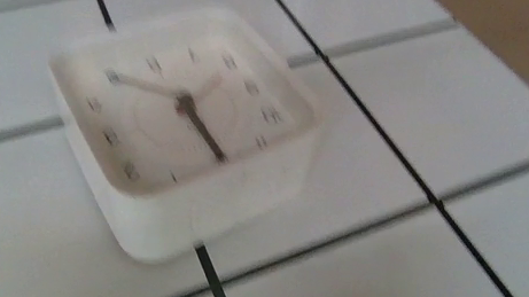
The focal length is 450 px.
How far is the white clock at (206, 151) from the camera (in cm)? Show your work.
Actual size ≈ 9.3 cm
Edges: (142, 23), (241, 222)
Size in pixels = √((241 − 142)² + (222 − 23)²) = 222 px
Distance = focal length × actual size / size in pixels = 450 × 9.3 / 222 = 18.9 cm
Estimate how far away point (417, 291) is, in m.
0.17
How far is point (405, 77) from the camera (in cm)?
24.3
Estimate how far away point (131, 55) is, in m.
0.20
